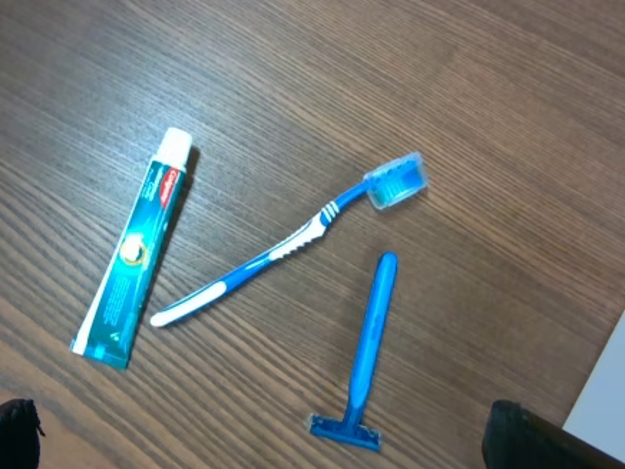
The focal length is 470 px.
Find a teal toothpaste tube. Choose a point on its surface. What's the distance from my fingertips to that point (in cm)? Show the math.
Where the fingertips would meet: at (259, 424), depth ≈ 9.5 cm
Teal toothpaste tube: at (102, 342), depth ≈ 27.3 cm
Forward = object depth - fingertip depth = 27.3 - 9.5 = 17.8 cm
Right of the fingertips ≈ -9.4 cm
Down from the fingertips ≈ 1.5 cm
Straight-line distance = √(forward² + right² + down²) = √(17.8² + (-9.4)² + 1.5²) = 20.2 cm
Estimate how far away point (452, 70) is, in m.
0.297
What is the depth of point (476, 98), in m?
0.295
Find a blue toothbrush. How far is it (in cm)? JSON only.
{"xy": [396, 179], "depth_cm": 27.8}
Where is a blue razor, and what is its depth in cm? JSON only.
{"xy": [344, 430], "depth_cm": 26.3}
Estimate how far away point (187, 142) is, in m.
0.276
